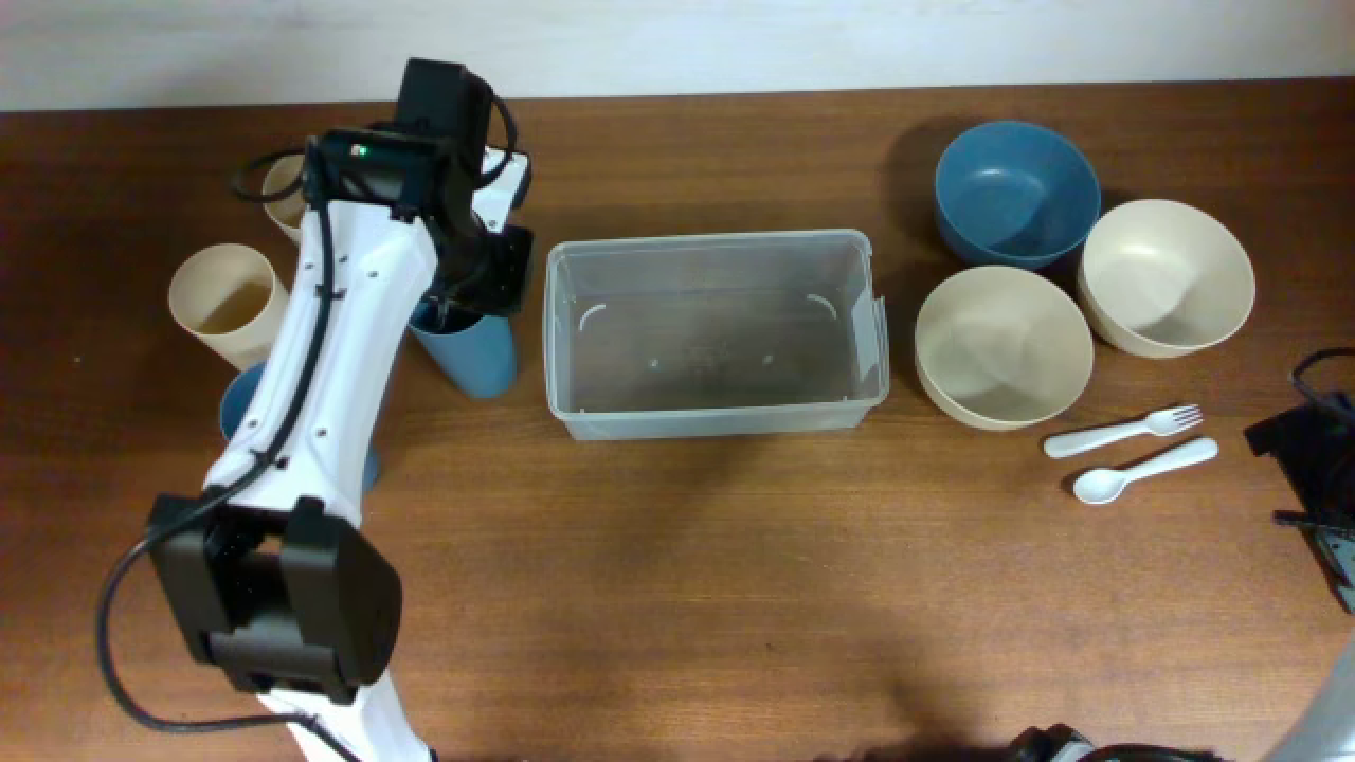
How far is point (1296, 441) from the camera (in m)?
0.65
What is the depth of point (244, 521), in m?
0.47
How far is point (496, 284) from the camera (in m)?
0.72
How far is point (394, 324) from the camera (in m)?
0.53
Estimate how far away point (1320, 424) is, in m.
0.67
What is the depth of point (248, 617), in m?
0.48
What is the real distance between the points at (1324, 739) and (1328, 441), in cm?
30.2
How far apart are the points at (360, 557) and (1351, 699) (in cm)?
45.5
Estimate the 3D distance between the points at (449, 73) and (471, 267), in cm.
13.1
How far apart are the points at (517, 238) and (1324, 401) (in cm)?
58.1
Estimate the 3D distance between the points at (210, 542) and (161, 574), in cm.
3.2
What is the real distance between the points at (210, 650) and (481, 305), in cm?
31.1
